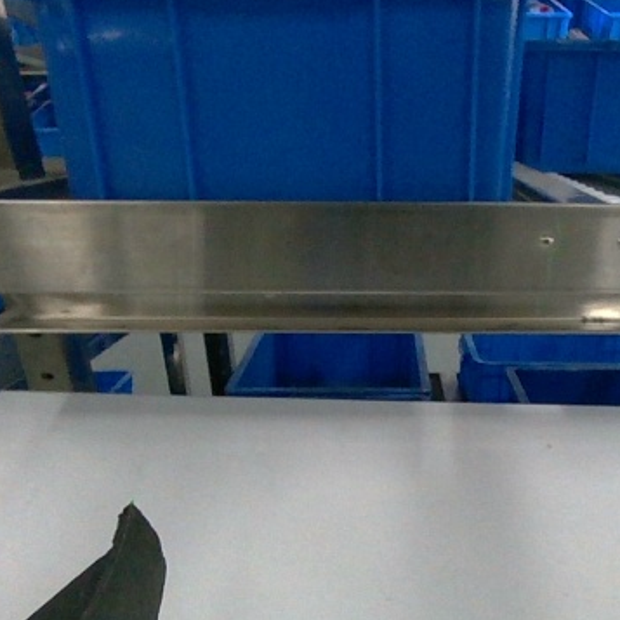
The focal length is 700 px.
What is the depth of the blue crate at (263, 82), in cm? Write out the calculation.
Actual size ≈ 32.5 cm
Endpoints: (51, 82), (518, 82)
Size in pixels = 518 − 51 = 467 px
Depth = focal length × actual size ÷ size in pixels = 700 × 32.5 ÷ 467 = 48.7 cm
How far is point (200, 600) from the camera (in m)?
0.423
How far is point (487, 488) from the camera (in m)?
0.514
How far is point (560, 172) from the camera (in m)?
0.978
